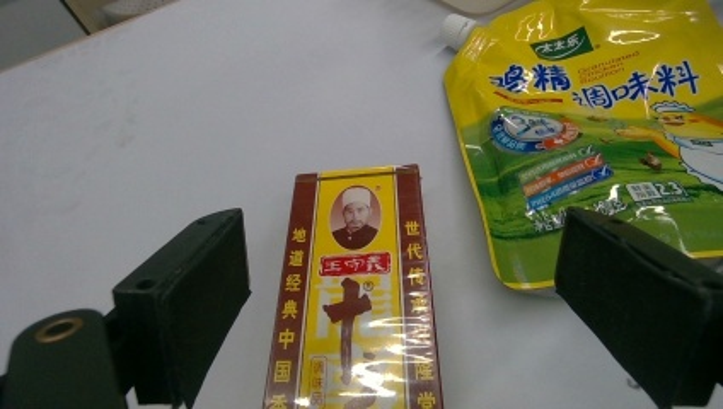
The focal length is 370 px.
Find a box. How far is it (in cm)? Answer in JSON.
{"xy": [352, 362], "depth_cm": 12.4}
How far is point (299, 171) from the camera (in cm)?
21.0
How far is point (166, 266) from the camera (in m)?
0.069
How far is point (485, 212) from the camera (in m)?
0.153
